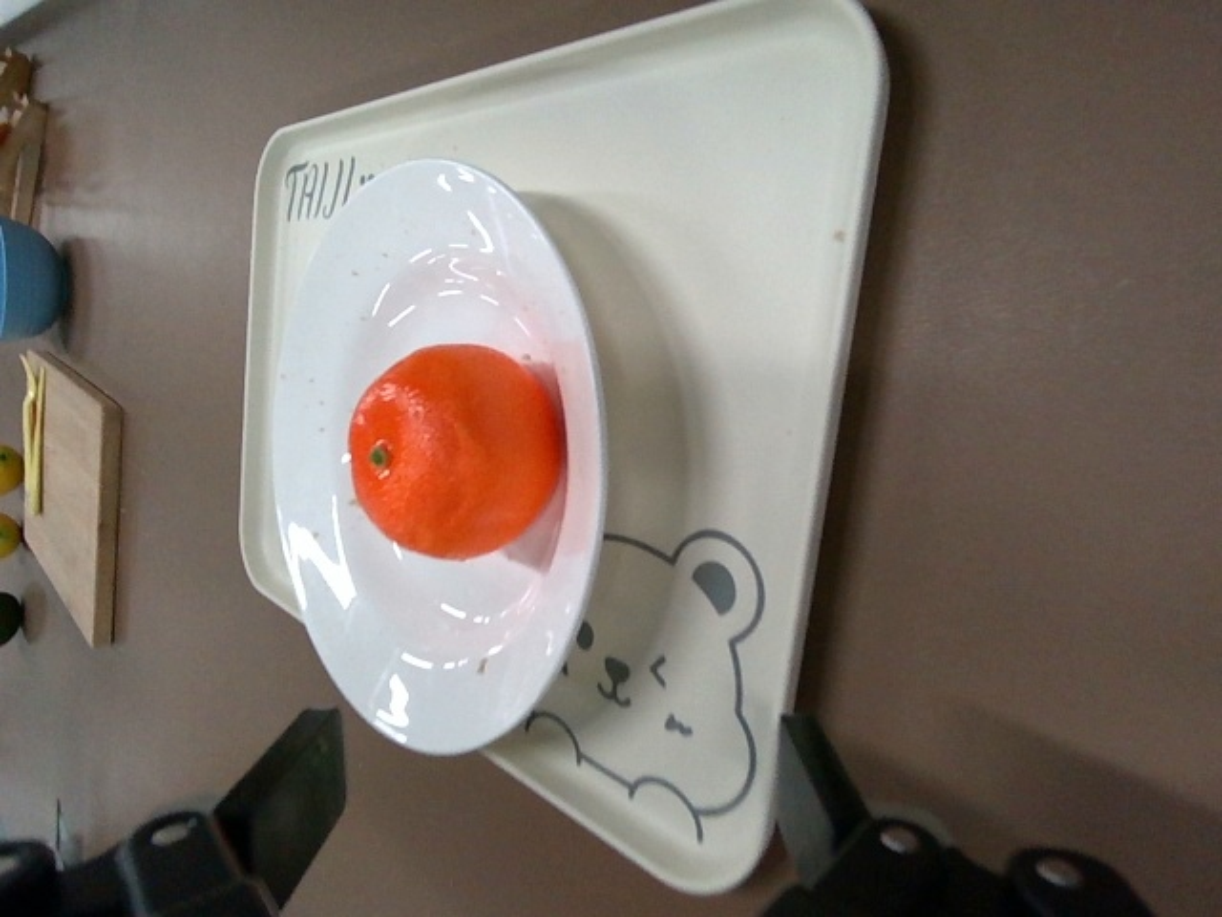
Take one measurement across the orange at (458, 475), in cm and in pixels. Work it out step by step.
Real span ≈ 6.9 cm
Opposite edges: (458, 344), (458, 560)
Apparent span = 560 - 344 = 216 px
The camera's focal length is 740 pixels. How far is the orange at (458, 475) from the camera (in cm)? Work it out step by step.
Distance = focal length * real span / apparent span = 740 * 6.9 / 216 = 23.6 cm
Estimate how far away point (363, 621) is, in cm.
33.5
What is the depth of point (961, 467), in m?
0.18
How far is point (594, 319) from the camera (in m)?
0.26
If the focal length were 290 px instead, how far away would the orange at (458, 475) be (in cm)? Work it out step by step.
Distance = focal length * real span / apparent span = 290 * 6.9 / 216 = 9.3 cm
